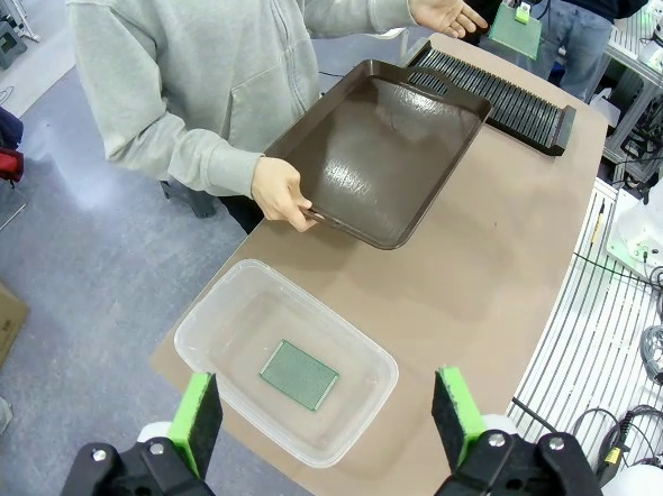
Could you check if the spot at <14, 214> is closer to the camera than 3.6 metres?
Answer:
Yes
is the spot at <232, 57> more distant from the lens than the spot at <499, 253>
Answer:
No
which of the spot at <74, 235> and the spot at <63, 88> does the camera see from farther away
Answer:
The spot at <63, 88>
Of the spot at <66, 166> and the spot at <111, 27>, which lies nearer to the camera?
Answer:
The spot at <111, 27>
